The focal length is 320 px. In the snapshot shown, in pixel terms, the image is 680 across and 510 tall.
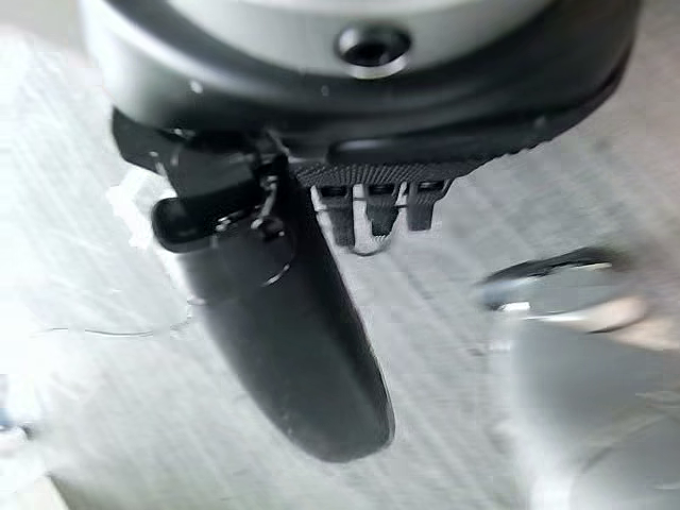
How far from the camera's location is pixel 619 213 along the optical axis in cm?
48.4

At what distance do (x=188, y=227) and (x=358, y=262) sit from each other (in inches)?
23.29

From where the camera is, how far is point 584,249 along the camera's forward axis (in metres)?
0.503

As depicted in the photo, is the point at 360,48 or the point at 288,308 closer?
the point at 360,48

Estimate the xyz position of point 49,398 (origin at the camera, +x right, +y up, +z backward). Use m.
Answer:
(-0.986, -0.455, -1.080)

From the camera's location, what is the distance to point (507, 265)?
0.545 meters

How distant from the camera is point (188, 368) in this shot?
33.50 inches

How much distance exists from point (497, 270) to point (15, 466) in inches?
68.58

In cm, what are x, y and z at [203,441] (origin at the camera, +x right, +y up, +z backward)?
(-36.4, -47.5, -86.2)

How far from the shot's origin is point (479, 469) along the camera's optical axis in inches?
23.95

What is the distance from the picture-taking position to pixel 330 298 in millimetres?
72

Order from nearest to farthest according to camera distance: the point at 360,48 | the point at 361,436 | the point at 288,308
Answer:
1. the point at 360,48
2. the point at 288,308
3. the point at 361,436

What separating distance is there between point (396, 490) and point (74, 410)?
1.048m

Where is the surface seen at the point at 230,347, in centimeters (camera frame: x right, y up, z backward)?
(-2.3, -1.7, -6.7)

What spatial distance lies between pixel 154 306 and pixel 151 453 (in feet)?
1.465

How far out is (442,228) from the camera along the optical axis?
22.71 inches

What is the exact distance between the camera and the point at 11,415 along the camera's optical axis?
3.889 feet

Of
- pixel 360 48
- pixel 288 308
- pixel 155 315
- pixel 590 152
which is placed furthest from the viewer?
pixel 155 315

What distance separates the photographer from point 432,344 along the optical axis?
611 mm

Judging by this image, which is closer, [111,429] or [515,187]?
[515,187]

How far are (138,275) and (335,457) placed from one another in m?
0.951

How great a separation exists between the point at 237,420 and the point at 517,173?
0.831m

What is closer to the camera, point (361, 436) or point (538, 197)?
point (361, 436)
